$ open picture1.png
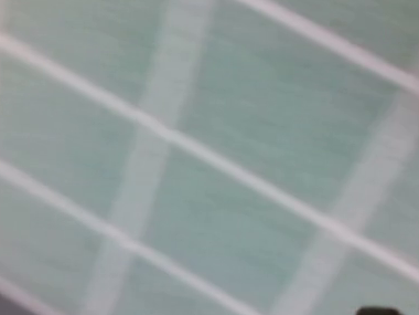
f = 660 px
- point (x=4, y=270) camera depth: 205 millimeters
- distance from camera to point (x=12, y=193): 187 millimeters
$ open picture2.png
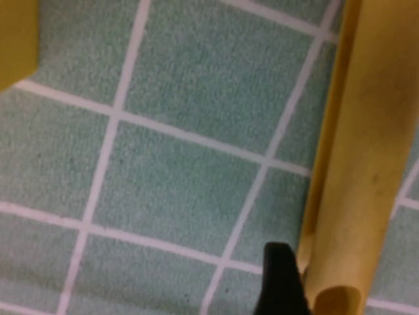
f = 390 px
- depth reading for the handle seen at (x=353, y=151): 104 millimeters
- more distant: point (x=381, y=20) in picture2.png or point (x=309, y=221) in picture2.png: Point (x=309, y=221) in picture2.png
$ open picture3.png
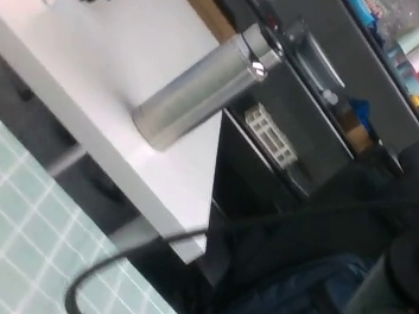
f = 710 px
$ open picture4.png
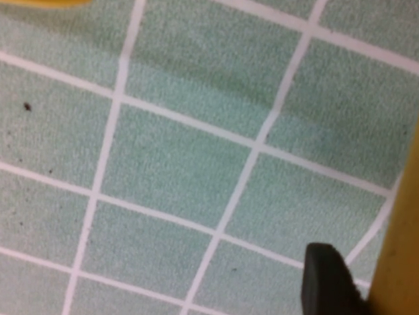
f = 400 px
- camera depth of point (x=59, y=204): 150 millimeters
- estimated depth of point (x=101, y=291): 168 millimeters
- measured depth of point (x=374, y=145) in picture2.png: 102 millimeters
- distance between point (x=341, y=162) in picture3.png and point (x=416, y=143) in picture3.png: 335 millimeters
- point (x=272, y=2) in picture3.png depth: 2737 millimeters
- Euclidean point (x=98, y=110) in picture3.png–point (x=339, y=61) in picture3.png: 1879 millimeters
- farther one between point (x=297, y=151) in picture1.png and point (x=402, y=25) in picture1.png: Point (x=297, y=151) in picture1.png
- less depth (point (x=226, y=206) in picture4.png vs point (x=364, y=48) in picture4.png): Point (x=364, y=48) in picture4.png
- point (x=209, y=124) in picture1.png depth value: 154 millimeters
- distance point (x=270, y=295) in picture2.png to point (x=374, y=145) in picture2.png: 47 millimeters
